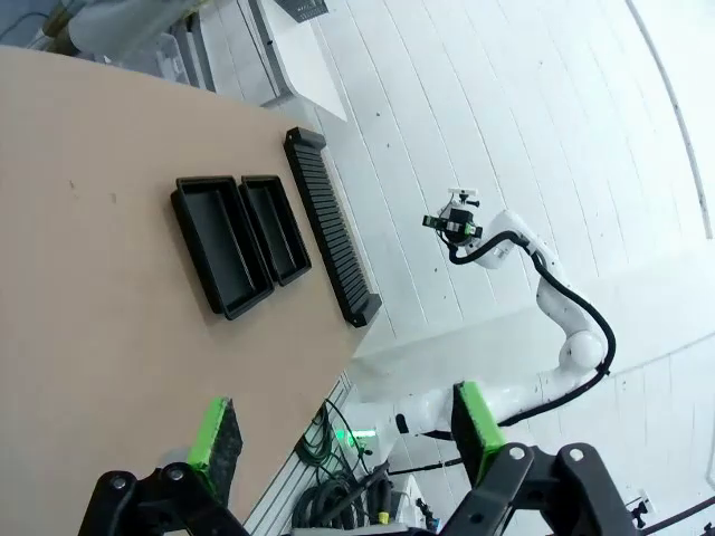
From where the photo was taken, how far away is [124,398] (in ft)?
1.07

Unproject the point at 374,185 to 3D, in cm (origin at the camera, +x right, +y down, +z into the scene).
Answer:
(9.0, -45.4, 205.8)

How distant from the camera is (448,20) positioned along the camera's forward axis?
1.78m

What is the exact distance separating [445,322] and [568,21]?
178.2 centimetres

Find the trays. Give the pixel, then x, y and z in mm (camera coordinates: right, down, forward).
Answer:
(221, 246), at (-191, -39, 546)

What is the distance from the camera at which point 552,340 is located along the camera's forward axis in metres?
1.93

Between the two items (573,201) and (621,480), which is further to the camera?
(621,480)

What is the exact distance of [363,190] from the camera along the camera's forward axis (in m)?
2.08

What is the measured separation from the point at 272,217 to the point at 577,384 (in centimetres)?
83.2

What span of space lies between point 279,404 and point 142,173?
374mm

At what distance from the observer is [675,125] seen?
5.272 ft

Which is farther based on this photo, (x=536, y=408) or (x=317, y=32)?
(x=317, y=32)

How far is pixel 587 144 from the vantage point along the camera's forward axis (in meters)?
1.76

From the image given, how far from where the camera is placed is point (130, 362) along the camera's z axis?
1.142ft

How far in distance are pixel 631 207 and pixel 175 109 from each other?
2118 mm

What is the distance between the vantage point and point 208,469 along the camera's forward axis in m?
0.10

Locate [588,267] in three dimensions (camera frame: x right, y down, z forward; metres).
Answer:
(1.213, -0.033, 1.889)

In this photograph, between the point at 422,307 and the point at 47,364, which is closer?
the point at 47,364
